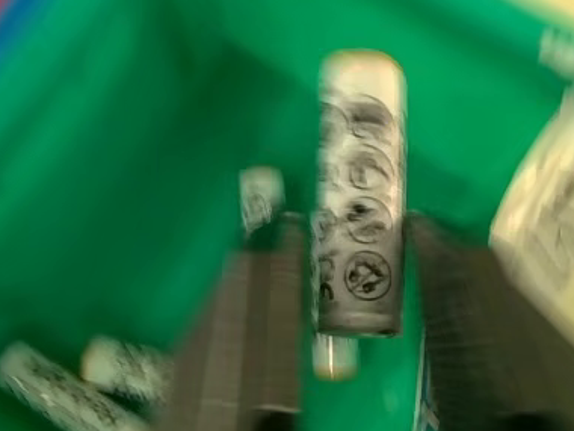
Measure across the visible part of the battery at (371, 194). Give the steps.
Actual size ~ 1.4 cm
Opposite edges: (318, 193), (404, 195)
Size in the image = sqrt((404 - 318)**2 + (195 - 193)**2) = 86 px
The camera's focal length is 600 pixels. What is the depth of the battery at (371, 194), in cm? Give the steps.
Depth = focal length * actual size / size in the image = 600 * 1.4 / 86 = 9.8 cm
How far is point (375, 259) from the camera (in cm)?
9.6
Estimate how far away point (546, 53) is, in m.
0.128
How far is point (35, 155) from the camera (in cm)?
14.2
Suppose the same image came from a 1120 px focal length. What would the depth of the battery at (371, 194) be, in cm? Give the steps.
Depth = focal length * actual size / size in the image = 1120 * 1.4 / 86 = 18.2 cm
